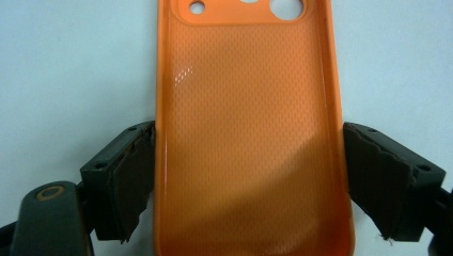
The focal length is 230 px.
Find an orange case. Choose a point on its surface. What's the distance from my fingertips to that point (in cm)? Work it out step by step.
Where the fingertips would meet: at (246, 143), depth ≈ 11.4 cm
Orange case: at (252, 198), depth ≈ 8.8 cm
Ahead = object depth - fingertip depth = 8.8 - 11.4 = -2.6 cm
Right of the fingertips ≈ 0.0 cm
Down from the fingertips ≈ 1.9 cm
Distance = √(ahead² + right² + down²) = √((-2.6)² + 0.0² + 1.9²) = 3.2 cm
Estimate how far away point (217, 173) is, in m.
0.090
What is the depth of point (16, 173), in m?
0.097
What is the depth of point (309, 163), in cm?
8.9
